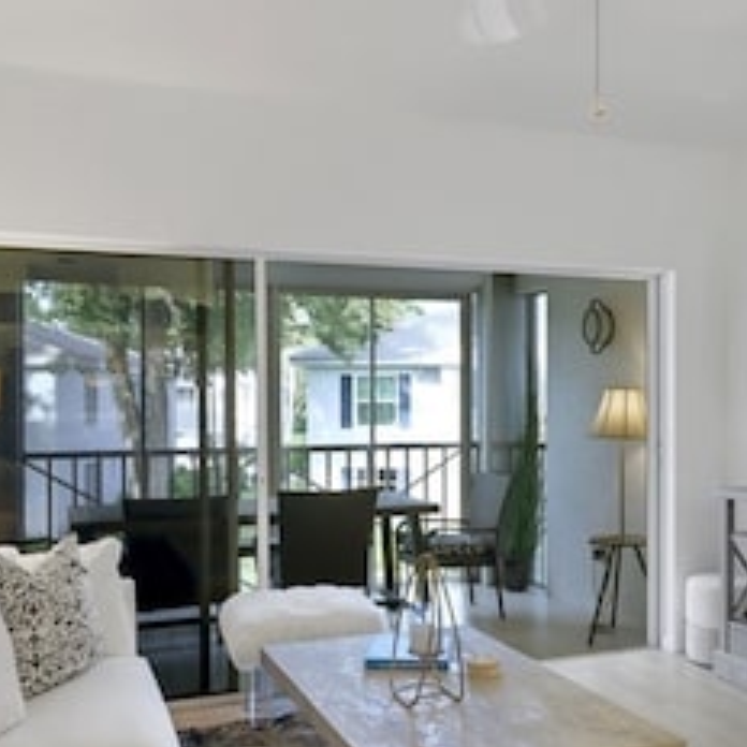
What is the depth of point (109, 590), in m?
3.230
